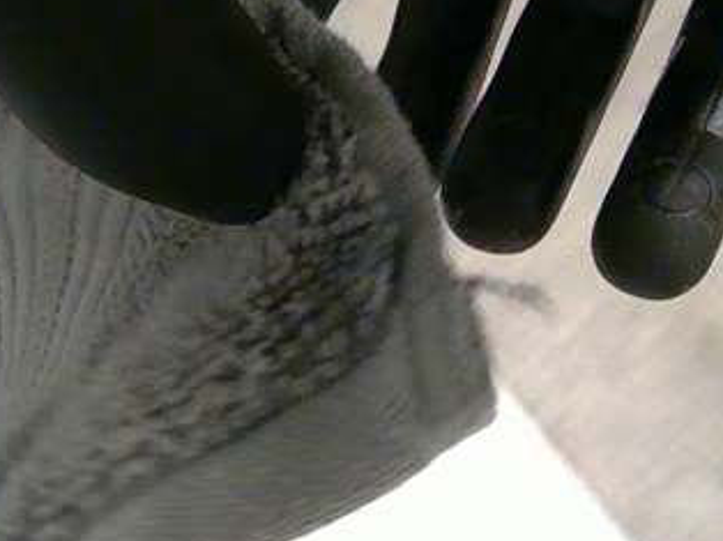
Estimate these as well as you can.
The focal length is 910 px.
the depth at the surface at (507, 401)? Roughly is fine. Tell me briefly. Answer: I'd say 73 centimeters.
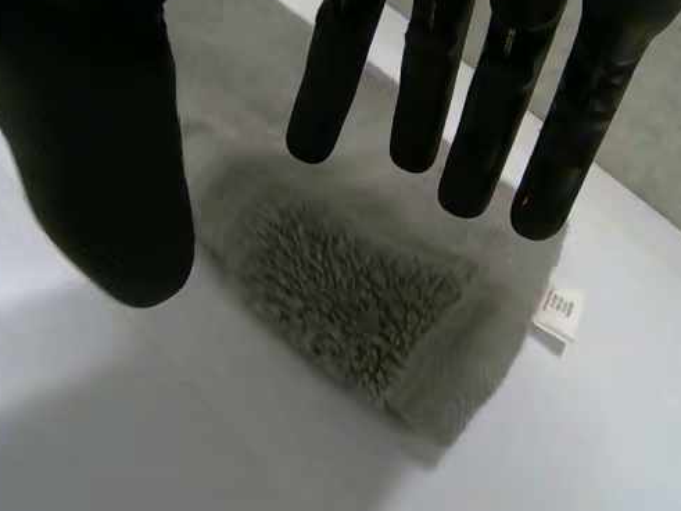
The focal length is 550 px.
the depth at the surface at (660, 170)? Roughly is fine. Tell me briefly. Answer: I'd say 53 centimeters.
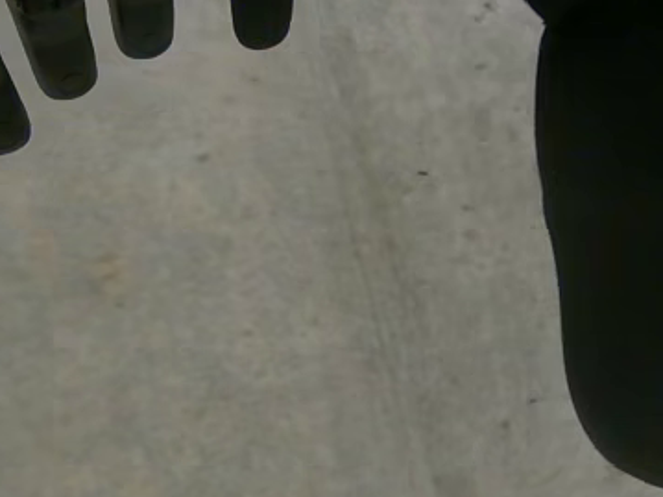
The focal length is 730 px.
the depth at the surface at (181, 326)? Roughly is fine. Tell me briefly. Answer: I'd say 68 centimeters.
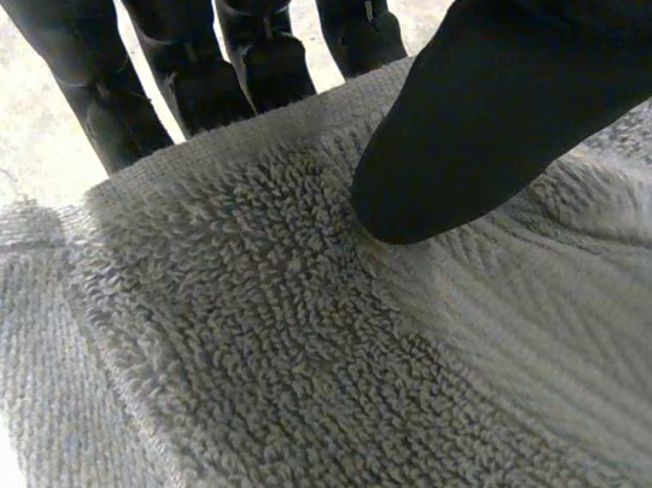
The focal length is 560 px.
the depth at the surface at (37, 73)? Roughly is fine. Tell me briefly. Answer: I'd say 50 centimeters.
